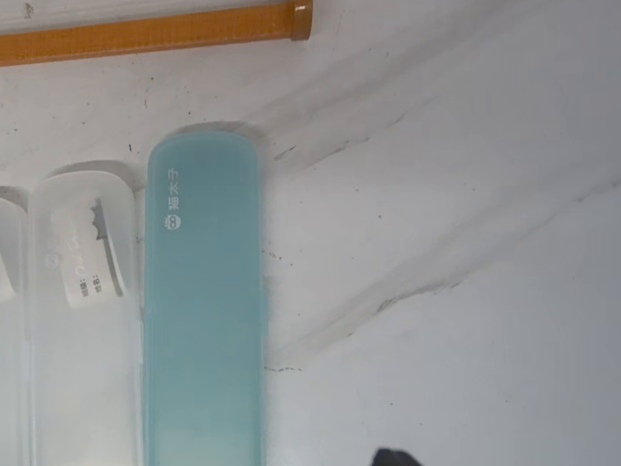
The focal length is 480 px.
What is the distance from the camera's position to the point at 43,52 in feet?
0.991

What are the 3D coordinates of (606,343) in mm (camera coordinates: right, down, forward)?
(157, 57, 342)

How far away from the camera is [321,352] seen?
32.3 cm

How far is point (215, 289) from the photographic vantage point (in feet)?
1.046

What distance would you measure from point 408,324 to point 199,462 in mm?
153

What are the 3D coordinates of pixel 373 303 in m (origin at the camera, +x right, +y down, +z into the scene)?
(0.034, 0.040, 0.330)

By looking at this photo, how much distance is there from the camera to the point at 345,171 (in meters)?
0.335

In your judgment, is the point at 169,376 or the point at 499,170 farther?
the point at 499,170

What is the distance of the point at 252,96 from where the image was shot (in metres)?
0.333

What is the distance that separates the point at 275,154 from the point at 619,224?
200 mm

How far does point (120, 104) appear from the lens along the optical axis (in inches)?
12.76

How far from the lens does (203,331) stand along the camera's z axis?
1.035 feet

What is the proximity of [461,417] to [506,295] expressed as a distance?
0.072 m

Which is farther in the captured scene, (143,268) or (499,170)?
(499,170)

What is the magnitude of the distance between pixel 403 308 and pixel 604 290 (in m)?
0.109

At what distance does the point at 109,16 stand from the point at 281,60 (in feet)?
0.423

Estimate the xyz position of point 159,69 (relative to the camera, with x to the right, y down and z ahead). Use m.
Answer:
(-0.107, -0.111, 0.329)

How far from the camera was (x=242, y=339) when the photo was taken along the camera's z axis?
0.318 m

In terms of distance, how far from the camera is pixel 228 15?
12.23 inches

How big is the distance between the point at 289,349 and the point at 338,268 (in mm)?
58

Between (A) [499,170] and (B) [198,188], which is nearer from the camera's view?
(B) [198,188]
